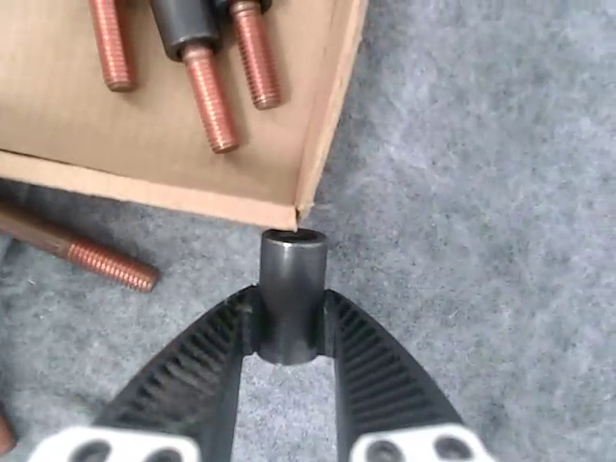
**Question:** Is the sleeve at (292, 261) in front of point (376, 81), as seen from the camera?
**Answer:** yes

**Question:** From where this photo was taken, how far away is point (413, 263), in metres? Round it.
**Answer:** About 0.16 metres from the camera.

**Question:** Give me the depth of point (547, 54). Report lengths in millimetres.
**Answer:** Close to 158 millimetres.

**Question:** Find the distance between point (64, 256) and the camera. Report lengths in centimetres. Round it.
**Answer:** Roughly 14 centimetres.

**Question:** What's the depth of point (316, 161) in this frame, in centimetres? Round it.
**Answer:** Maybe 13 centimetres.

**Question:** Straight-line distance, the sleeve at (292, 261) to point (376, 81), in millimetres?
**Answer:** Around 80 millimetres, point to point.

